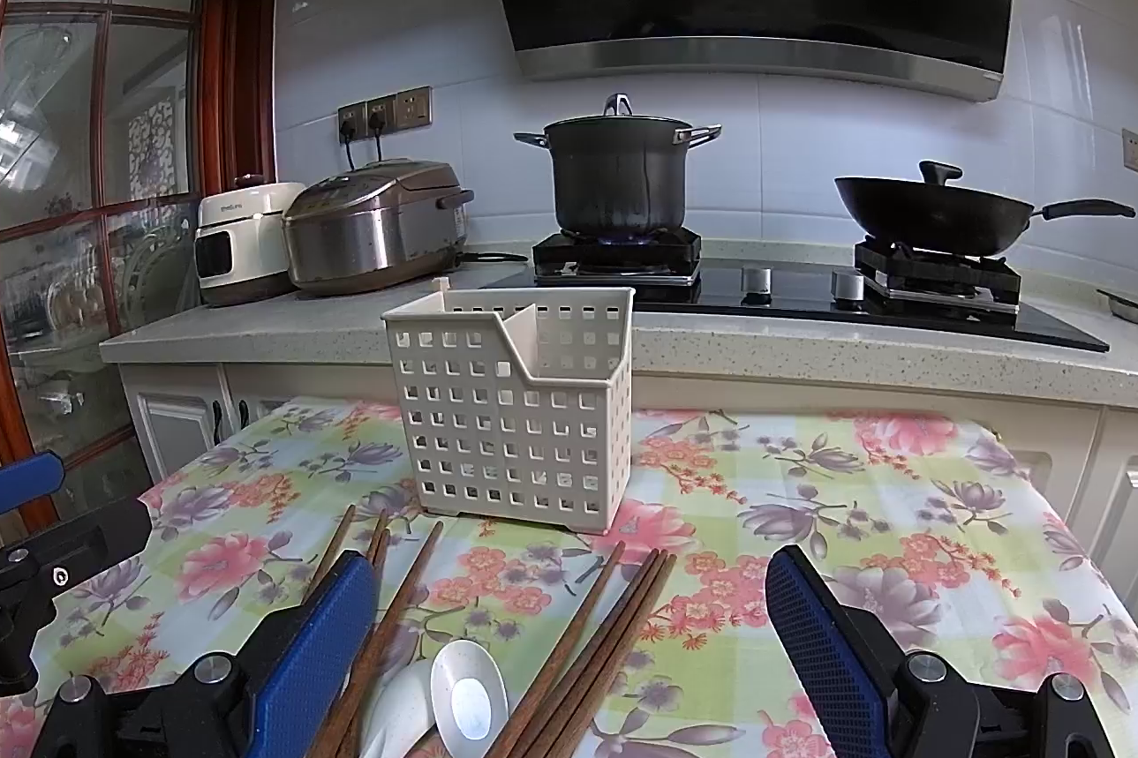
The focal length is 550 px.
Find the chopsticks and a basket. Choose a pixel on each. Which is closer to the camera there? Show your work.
Chopsticks: at (543, 723), depth ≈ 20.8 cm
Basket: at (512, 416), depth ≈ 33.4 cm
Depths: 20.8 < 33.4
Answer: chopsticks
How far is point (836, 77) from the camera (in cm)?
78.4
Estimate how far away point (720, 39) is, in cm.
74.6
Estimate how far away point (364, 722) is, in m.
0.209
